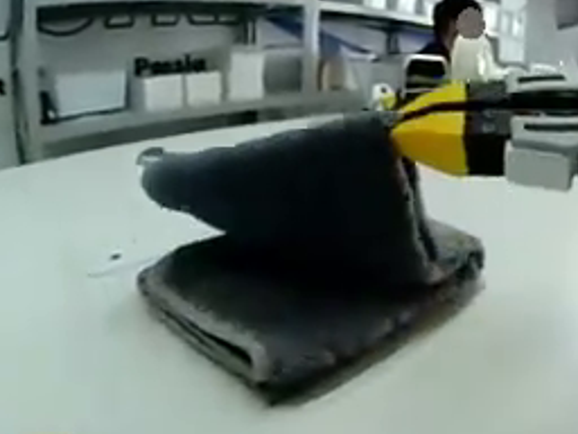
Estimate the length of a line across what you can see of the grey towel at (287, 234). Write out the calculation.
Physical size ≈ 14.2 cm
Opposite edges: (230, 148), (369, 356)
Size in pixels = √((369 − 230)² + (356 − 148)²) = 250 px
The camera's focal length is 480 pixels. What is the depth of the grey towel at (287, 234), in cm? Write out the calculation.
Distance from the camera = focal length × physical size ÷ size in pixels = 480 × 14.2 ÷ 250 = 27.3 cm
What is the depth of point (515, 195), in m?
0.57
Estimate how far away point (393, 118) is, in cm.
24.7
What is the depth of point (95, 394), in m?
0.21
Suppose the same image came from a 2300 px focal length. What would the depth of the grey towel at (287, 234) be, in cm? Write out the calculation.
Distance from the camera = focal length × physical size ÷ size in pixels = 2300 × 14.2 ÷ 250 = 130.6 cm
